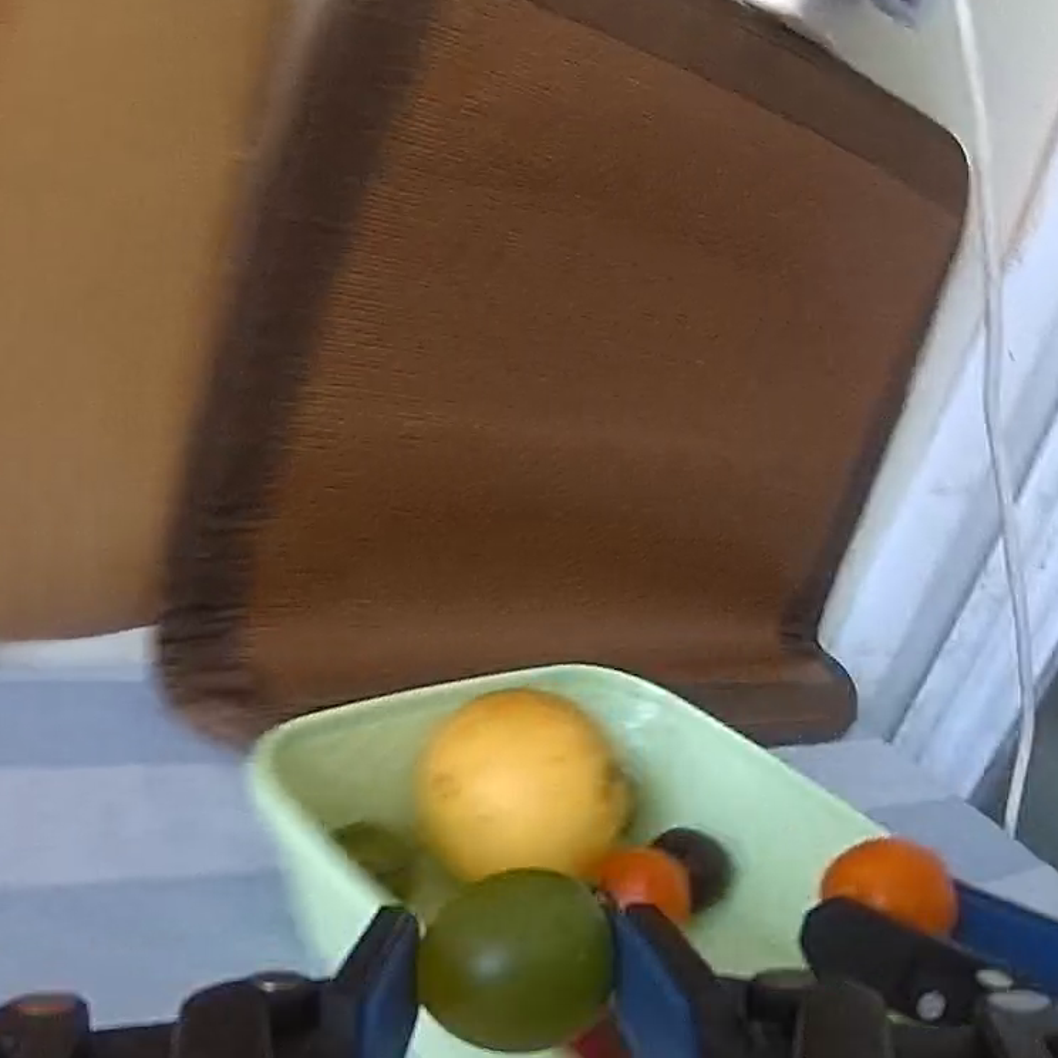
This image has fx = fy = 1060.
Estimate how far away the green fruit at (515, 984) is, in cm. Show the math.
Actual span ≈ 2.6 cm
Opposite edges: (514, 1054), (518, 869)
Span in pixels = √((518 - 514)² + (1054 - 869)²) = 185 px
Depth = focal length · actual span / span in pixels = 1060 · 2.6 / 185 = 14.9 cm
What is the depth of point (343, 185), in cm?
31.9
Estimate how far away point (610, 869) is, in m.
0.311
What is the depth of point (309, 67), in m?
0.287
